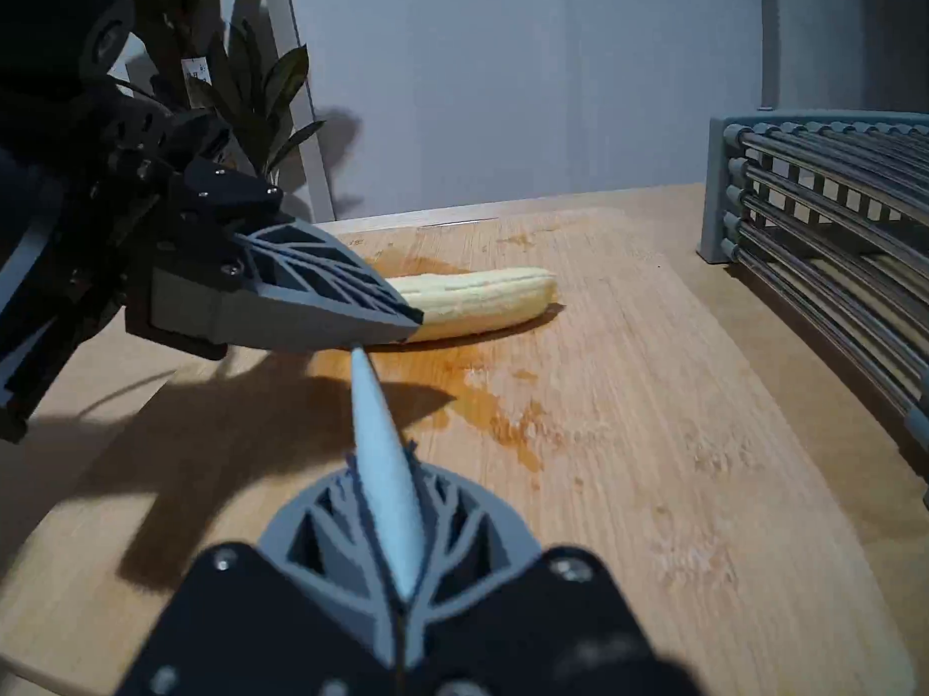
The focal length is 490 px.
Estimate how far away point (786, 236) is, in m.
0.249
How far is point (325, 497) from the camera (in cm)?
9.6
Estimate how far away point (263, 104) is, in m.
1.299
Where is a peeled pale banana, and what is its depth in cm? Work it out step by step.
Pixel: (485, 294)
Endpoints: (470, 272), (479, 334)
Size in the image = sqrt((479 - 470)^2 + (334 - 272)^2) = 63 px
Physical size ≈ 2.8 cm
Distance = focal length * physical size / size in the image = 490 * 2.8 / 63 = 21.8 cm
